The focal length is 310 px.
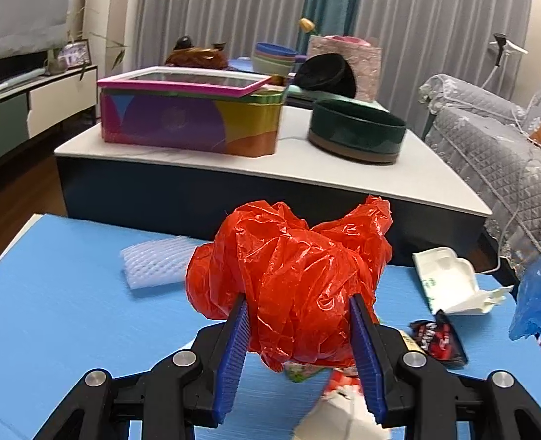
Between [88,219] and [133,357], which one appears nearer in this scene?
[133,357]

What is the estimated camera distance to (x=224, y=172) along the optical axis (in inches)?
12.85

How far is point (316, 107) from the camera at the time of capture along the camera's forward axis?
39.8cm

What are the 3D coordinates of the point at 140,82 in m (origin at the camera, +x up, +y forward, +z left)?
(0.155, 0.300, 0.151)

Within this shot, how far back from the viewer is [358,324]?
0.095m

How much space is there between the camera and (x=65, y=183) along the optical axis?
0.350 meters

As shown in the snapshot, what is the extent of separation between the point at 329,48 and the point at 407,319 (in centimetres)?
72.6

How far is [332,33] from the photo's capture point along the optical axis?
1689 millimetres

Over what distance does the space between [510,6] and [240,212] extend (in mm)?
2716

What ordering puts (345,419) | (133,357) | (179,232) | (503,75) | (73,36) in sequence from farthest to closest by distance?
(503,75)
(73,36)
(179,232)
(133,357)
(345,419)

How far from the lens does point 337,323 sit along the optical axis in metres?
0.104

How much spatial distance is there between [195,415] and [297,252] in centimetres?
7.0

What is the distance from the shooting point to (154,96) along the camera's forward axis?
1.042 ft

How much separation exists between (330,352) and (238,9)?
7.133 ft

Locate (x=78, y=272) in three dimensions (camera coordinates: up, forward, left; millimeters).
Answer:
(-58, 295, 220)

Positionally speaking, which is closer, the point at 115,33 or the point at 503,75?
the point at 115,33

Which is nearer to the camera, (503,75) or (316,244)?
(316,244)

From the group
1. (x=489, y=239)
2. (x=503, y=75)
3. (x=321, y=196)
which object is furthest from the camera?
(x=503, y=75)

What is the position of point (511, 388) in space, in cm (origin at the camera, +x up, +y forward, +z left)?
(-4.3, 5.0, -5.9)

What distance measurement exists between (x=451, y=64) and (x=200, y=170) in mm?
2244

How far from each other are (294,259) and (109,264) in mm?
283

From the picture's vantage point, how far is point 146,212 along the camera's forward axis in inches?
14.22

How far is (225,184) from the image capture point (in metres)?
0.333
